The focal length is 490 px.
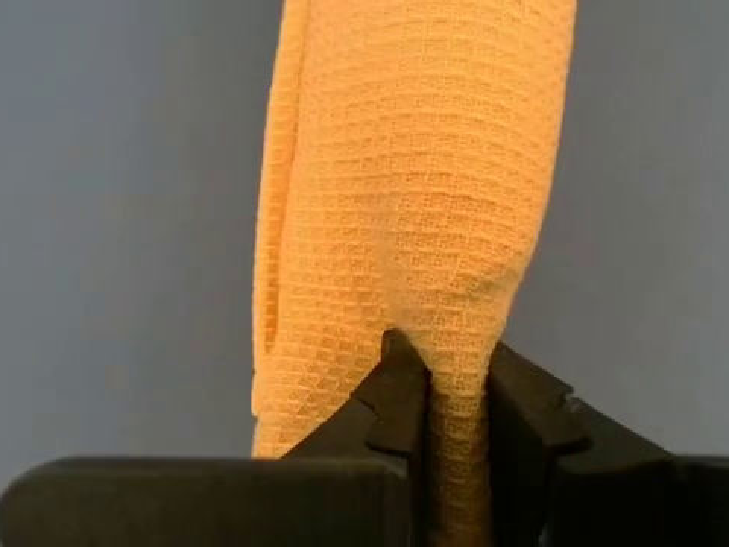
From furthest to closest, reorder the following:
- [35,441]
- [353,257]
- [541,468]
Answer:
[35,441], [353,257], [541,468]

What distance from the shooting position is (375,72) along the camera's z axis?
8.9 centimetres

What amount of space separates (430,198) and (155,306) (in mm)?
79

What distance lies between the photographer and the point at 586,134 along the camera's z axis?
0.469 ft

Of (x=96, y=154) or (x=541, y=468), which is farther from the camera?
(x=96, y=154)

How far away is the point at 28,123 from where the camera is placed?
0.124m

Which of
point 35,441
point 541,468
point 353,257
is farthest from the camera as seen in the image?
point 35,441

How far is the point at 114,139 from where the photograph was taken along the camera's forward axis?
126mm

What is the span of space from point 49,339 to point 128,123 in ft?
0.183

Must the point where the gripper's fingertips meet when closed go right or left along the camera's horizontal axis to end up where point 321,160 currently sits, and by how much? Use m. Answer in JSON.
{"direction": "left", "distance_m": 0.026}

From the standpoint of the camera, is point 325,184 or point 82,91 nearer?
point 325,184

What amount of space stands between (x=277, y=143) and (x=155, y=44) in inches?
2.02

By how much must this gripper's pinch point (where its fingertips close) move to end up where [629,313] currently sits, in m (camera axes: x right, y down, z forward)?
(0.062, -0.008, 0.035)

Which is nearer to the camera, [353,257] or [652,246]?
[353,257]

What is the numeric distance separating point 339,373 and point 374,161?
0.039 m

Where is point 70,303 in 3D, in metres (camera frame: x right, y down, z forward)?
(-0.071, 0.007, 0.124)

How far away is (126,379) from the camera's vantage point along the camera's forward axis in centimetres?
12.5

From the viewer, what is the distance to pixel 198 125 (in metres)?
0.128

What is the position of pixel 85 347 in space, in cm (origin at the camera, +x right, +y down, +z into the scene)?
(-6.7, 1.8, 12.4)

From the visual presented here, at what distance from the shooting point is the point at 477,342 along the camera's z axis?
8.2cm

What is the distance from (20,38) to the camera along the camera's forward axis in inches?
4.90

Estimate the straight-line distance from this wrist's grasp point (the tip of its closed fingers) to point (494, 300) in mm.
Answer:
30

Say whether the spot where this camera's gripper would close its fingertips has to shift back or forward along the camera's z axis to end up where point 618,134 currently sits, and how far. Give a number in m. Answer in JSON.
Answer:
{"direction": "forward", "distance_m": 0.036}

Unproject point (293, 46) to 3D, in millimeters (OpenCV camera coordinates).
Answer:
(-15, -47, 104)

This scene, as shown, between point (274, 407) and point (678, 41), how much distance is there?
0.161m

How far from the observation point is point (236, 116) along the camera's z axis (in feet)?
0.425

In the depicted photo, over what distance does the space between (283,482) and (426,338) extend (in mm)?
50
